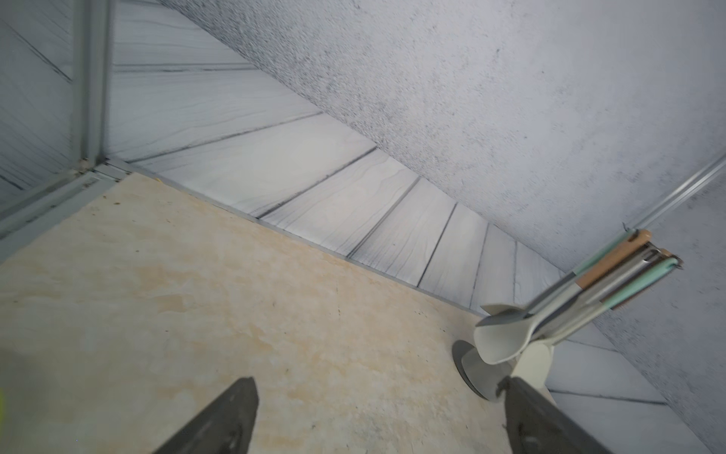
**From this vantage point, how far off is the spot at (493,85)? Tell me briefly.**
Looks like 47.9 centimeters.

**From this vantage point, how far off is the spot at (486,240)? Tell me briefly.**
Looks like 69.9 centimeters.

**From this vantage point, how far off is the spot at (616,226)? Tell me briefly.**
Looks like 70.9 centimeters.

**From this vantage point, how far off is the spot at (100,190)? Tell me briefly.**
Looks like 37.9 centimeters.

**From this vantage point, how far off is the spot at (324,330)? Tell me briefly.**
Looks like 43.6 centimeters.

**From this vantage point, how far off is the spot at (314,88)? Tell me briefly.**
Looks like 42.4 centimeters.

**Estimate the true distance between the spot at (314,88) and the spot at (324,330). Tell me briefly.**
I get 38.2 centimeters.

